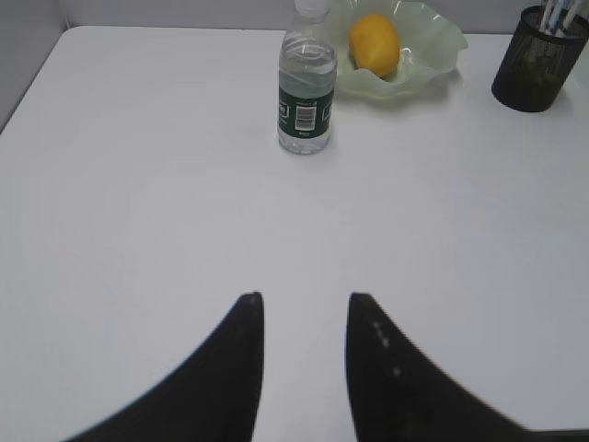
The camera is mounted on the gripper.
Input: which way in the cam pic up or down so the jaws face the bottle
Output: Up
Input: Suppose you drive the end effector forward by 830mm. Would you still come up short of the bottle? Yes or no?
Output: No
Input: Sideways adjustment for the bottle? Give it in millimetres.
Output: Right by 8mm
